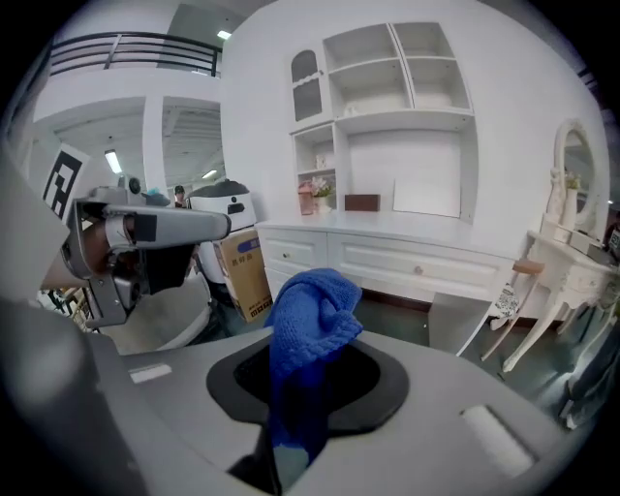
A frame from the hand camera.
Prompt: please estimate depth for the cloth located at (x=309, y=333)
[A] 126 millimetres
[B] 76 millimetres
Response: B

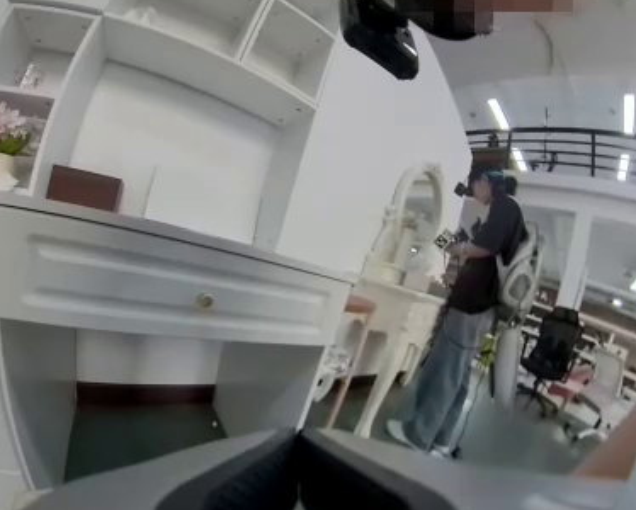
Prompt: please estimate depth for the spot at (x=442, y=318)
[A] 651 millimetres
[B] 1143 millimetres
Response: B

